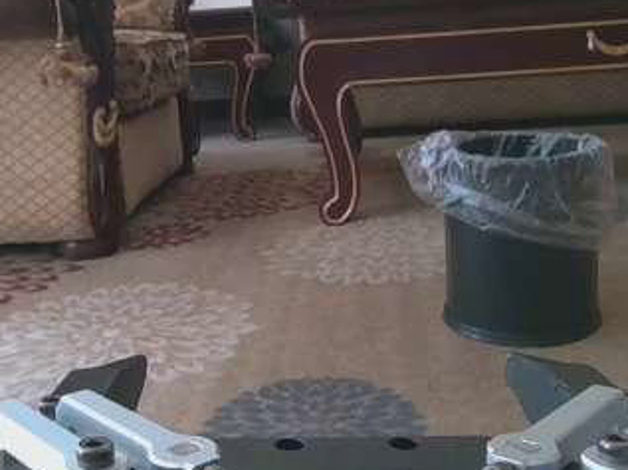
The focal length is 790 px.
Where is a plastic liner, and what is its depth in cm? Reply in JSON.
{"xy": [543, 189], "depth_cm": 102.0}
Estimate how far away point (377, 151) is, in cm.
262.8
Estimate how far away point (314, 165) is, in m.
2.44
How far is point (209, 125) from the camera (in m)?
3.48
